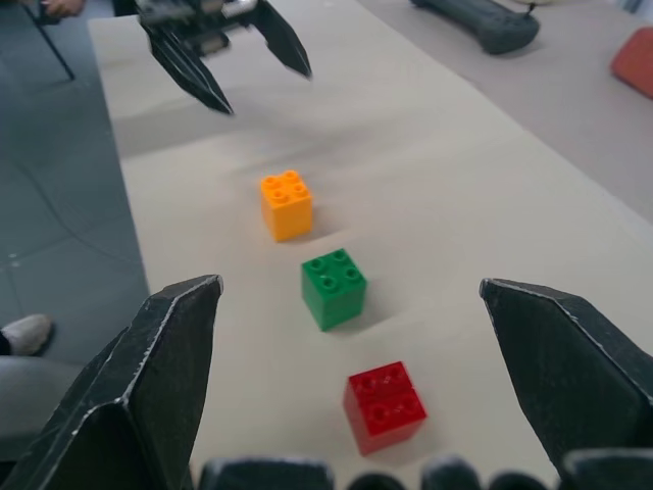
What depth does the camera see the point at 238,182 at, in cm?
In this image, the depth of the point at 238,182 is roughly 34.9 cm.

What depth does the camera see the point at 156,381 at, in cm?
In this image, the depth of the point at 156,381 is roughly 6.3 cm.

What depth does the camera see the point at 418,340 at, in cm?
In this image, the depth of the point at 418,340 is roughly 25.5 cm.

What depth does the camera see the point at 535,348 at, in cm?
In this image, the depth of the point at 535,348 is roughly 8.0 cm.

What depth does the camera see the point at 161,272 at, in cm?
In this image, the depth of the point at 161,272 is roughly 28.7 cm.

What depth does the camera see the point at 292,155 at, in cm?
In this image, the depth of the point at 292,155 is roughly 37.2 cm.

